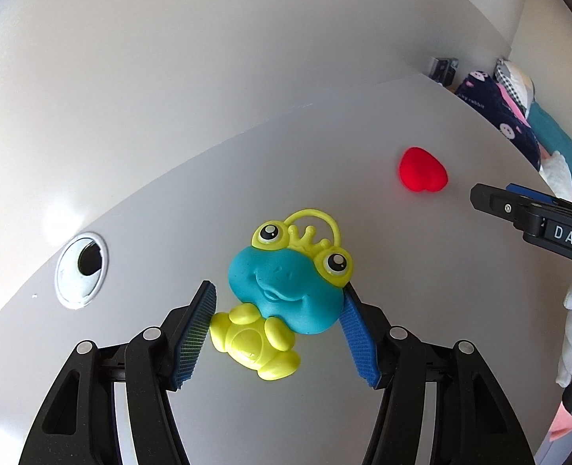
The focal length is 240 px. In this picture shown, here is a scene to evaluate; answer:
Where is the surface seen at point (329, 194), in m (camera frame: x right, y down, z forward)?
(0.034, -0.029, 0.183)

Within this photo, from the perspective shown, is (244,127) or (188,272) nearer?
(188,272)

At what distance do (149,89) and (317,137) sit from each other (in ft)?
0.496

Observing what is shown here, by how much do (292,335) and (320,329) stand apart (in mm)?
12

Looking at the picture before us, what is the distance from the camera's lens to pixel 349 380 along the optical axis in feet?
0.396

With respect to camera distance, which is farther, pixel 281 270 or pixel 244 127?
pixel 244 127

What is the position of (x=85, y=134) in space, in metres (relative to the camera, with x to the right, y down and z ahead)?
(-0.134, -0.066, 0.112)

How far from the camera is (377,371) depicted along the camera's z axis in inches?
2.51

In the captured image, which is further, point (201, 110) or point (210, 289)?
point (201, 110)

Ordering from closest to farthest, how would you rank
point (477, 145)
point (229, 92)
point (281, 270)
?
point (281, 270) → point (229, 92) → point (477, 145)

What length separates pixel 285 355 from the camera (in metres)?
0.093

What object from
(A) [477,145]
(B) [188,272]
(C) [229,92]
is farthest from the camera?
(A) [477,145]

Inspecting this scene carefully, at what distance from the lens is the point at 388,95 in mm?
273

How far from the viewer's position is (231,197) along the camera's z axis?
0.177 m

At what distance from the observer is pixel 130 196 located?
175mm

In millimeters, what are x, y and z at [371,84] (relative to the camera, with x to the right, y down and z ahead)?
(122, -206, 281)

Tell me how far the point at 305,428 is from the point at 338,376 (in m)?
0.038

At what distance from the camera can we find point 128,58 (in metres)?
0.099

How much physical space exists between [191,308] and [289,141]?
170 mm

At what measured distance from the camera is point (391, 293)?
0.147m

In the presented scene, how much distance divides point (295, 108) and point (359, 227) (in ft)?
0.484

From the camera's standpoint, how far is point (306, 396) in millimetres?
116

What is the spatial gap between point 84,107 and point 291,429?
0.232 meters
